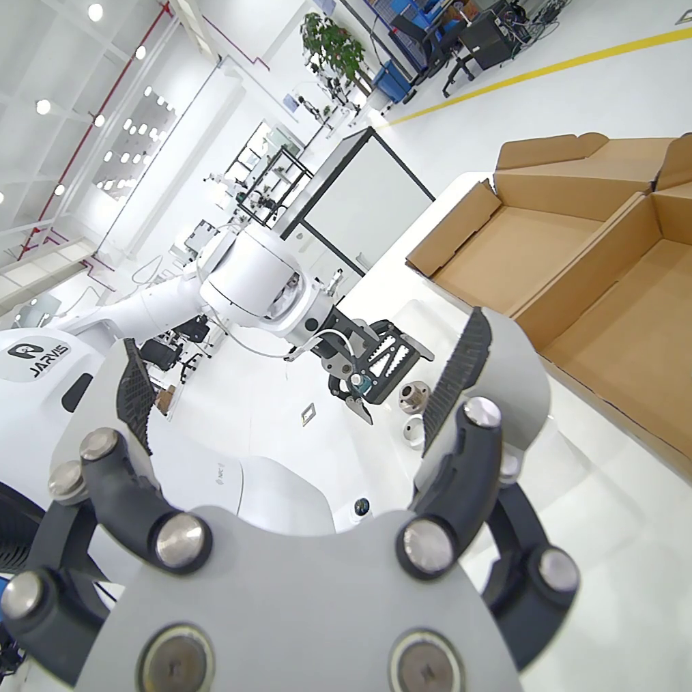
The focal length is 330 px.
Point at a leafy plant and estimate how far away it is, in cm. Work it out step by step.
Position in the image: (332, 47)
Opposite edges: (302, 38), (362, 60)
Size in the image = sqrt((362 - 302)**2 + (60 - 38)**2) = 64 px
Real size ~ 74.8 cm
Depth = focal length * real size / size in the image = 330 * 74.8 / 64 = 385.7 cm
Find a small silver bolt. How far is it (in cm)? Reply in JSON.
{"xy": [480, 410], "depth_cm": 7.9}
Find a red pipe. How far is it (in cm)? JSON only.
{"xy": [165, 7], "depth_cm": 482.6}
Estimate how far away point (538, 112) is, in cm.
199.2
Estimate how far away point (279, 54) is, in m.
5.045
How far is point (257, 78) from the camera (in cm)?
523.0
